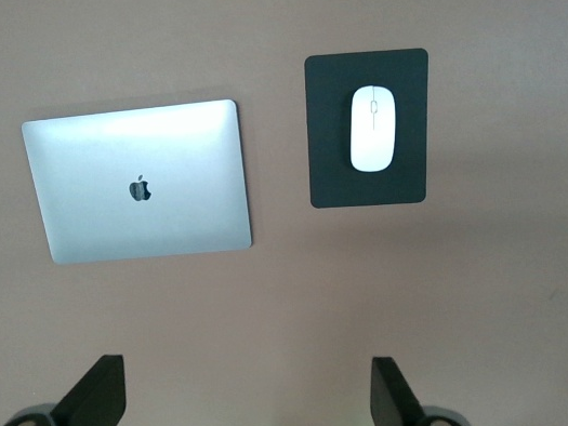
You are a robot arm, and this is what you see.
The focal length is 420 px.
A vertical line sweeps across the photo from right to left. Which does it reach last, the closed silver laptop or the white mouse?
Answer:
the closed silver laptop
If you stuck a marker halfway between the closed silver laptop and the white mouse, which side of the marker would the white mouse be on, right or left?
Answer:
right
